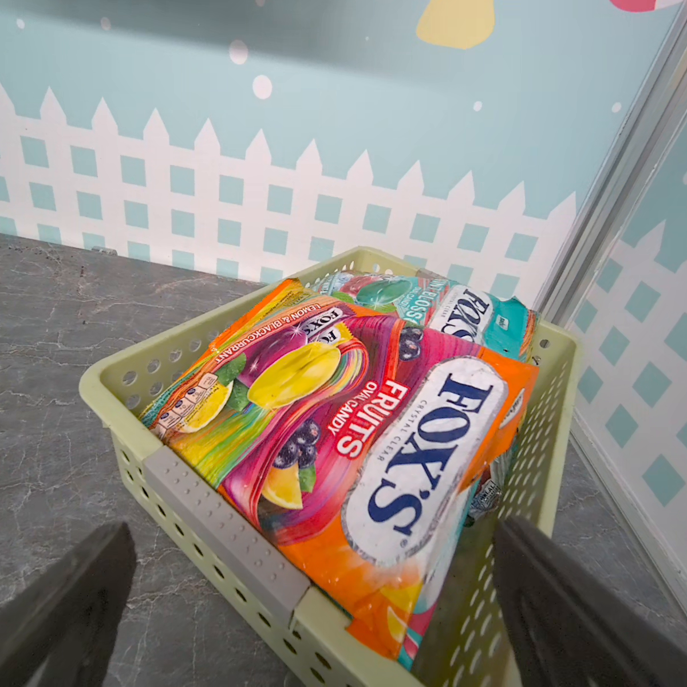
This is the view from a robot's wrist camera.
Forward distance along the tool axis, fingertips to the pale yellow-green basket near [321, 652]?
0.005 m.
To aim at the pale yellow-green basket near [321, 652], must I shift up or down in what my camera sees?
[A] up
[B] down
[B]
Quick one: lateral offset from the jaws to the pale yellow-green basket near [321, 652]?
Right 0.003 m.
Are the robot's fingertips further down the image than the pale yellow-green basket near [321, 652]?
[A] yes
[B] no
[B]
